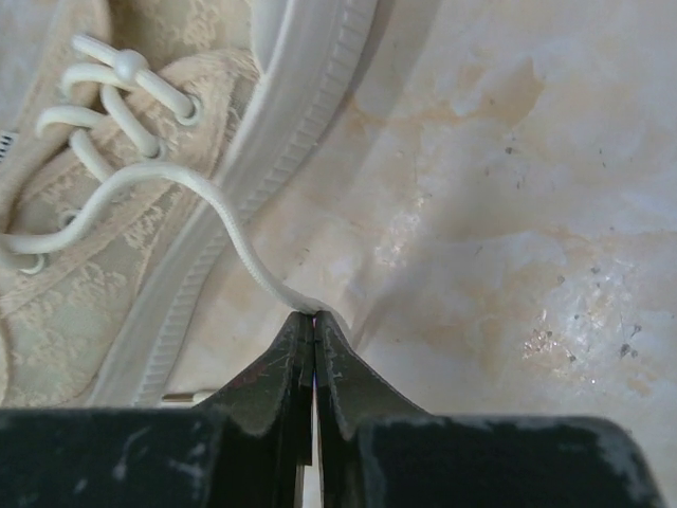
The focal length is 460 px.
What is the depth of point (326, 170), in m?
0.173
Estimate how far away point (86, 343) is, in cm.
14.7
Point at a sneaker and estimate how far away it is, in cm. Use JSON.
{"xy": [65, 293], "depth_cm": 13.8}
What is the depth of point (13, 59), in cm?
22.3
